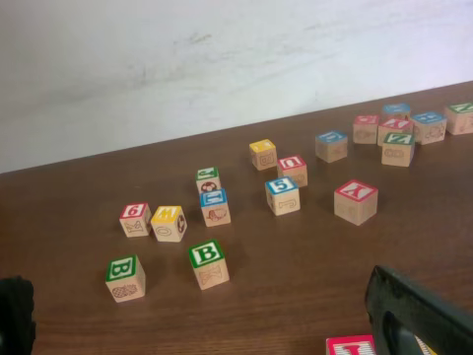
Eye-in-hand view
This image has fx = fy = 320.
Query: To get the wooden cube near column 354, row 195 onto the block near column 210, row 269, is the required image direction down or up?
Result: Down
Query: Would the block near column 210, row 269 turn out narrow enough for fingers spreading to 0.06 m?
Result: Yep
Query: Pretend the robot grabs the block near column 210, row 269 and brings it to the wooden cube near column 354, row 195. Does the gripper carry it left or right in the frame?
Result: Right
